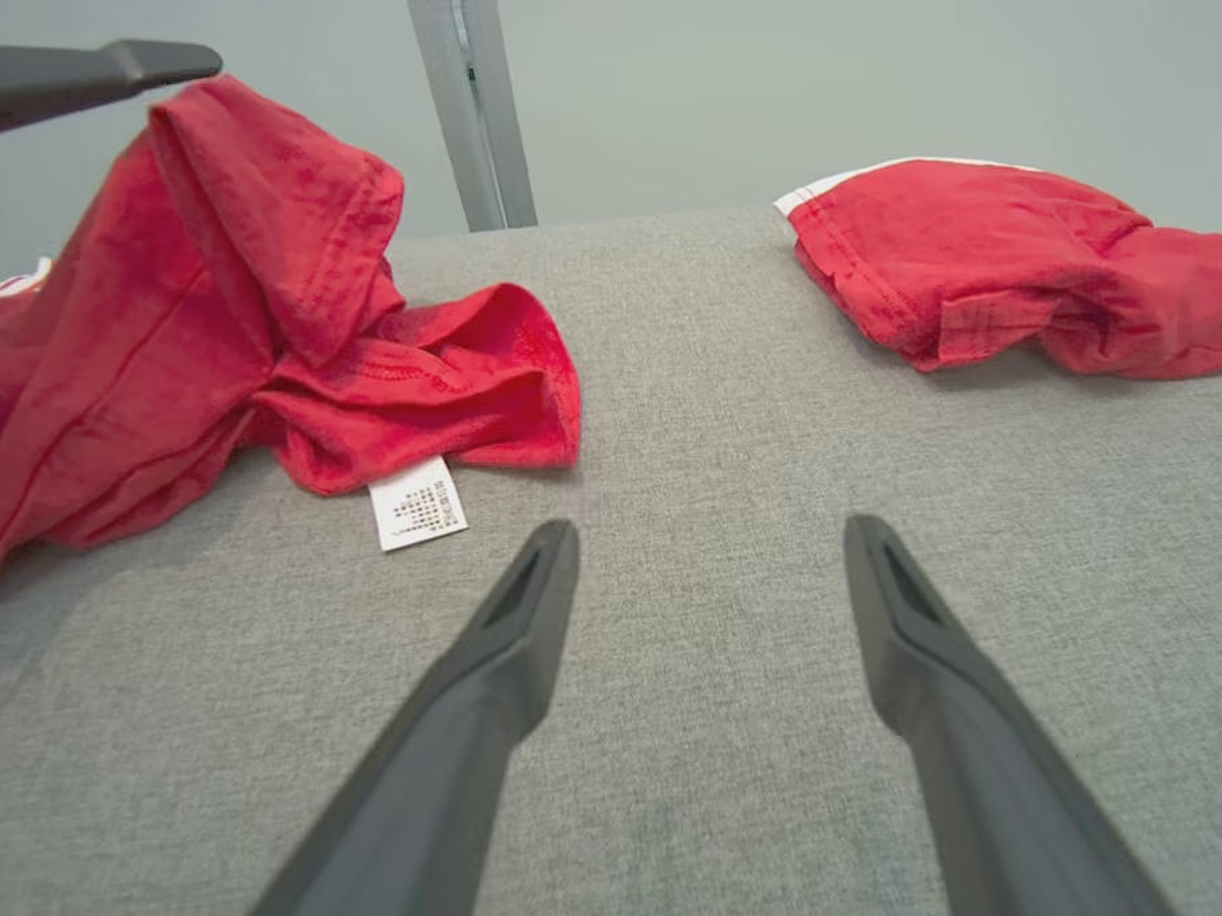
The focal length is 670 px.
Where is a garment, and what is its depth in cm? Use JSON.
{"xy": [52, 407], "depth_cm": 17.8}
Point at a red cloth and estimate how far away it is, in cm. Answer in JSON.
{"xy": [972, 259], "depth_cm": 24.9}
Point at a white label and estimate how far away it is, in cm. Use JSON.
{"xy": [418, 512], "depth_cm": 21.2}
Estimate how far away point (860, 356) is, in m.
0.275
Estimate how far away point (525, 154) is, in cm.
67.5
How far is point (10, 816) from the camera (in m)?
0.152
